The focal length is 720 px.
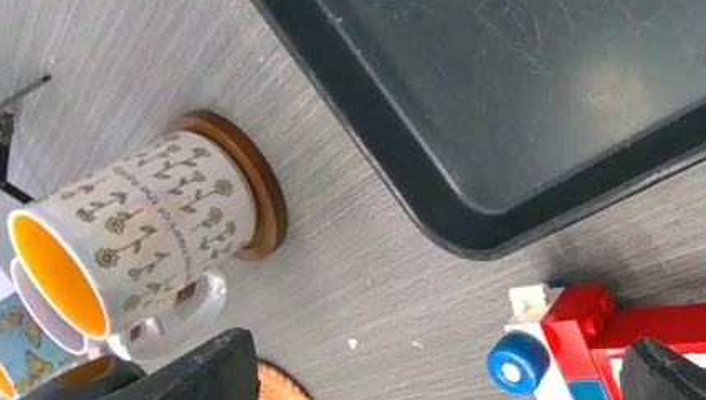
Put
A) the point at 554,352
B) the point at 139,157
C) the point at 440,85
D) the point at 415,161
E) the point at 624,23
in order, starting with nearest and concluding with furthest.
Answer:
the point at 624,23 < the point at 554,352 < the point at 440,85 < the point at 415,161 < the point at 139,157

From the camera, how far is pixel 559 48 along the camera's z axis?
0.293 m

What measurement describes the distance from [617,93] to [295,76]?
7.53 inches

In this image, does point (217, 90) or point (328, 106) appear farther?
point (217, 90)

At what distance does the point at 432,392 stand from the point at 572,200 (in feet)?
0.710

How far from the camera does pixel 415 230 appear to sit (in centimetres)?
40.6

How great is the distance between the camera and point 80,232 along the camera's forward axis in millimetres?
407

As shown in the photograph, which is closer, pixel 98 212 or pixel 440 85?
pixel 440 85

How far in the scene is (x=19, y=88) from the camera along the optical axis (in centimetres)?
66.0

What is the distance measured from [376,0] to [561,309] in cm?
16.8

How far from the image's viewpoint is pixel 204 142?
0.471 meters

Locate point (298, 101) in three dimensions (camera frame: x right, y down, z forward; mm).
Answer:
(-29, -55, 422)

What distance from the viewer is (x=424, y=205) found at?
1.195 feet

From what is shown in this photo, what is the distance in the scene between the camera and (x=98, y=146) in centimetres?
61.7

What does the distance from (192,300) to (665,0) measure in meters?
0.367

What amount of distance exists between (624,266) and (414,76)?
0.136 m

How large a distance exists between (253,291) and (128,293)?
155 millimetres

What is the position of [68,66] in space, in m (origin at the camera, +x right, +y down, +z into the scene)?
(-0.212, -0.099, 0.584)

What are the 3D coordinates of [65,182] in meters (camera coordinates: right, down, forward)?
(-0.259, -0.014, 0.697)

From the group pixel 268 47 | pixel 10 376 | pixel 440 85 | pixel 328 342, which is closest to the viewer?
pixel 440 85

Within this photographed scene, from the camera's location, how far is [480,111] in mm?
336

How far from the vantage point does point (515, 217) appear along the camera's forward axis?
34.1cm

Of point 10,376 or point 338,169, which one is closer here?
point 338,169
